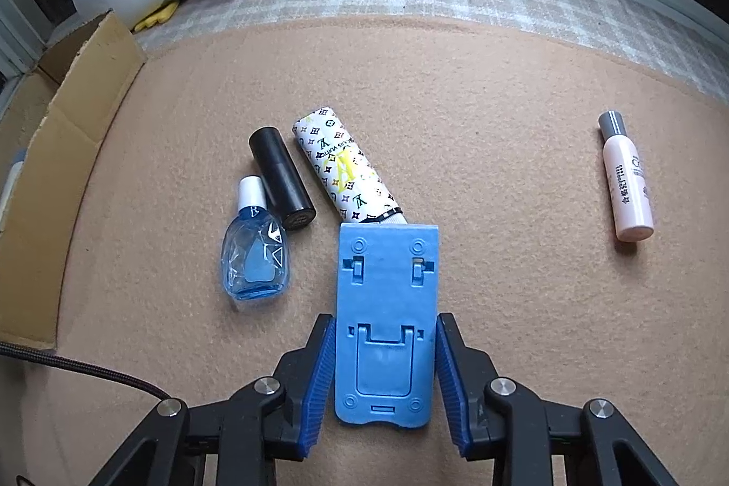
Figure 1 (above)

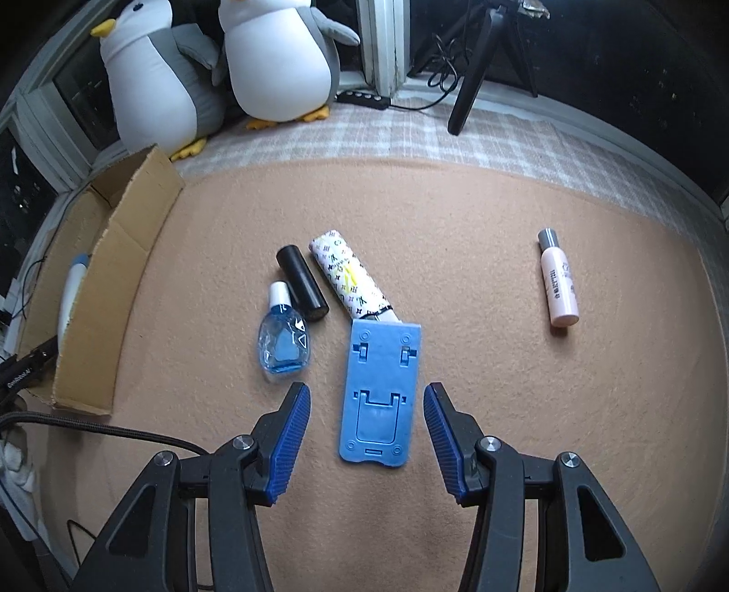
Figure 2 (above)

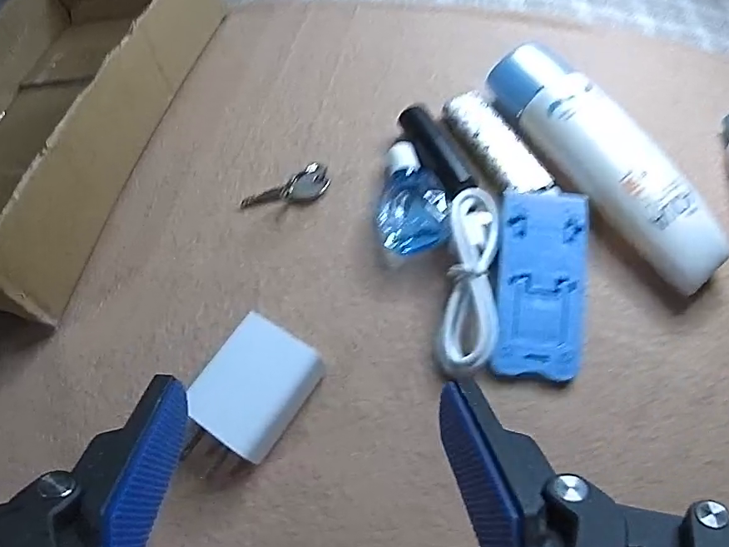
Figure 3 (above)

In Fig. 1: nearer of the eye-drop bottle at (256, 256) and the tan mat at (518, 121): The eye-drop bottle.
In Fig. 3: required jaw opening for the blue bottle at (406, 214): 3 cm.
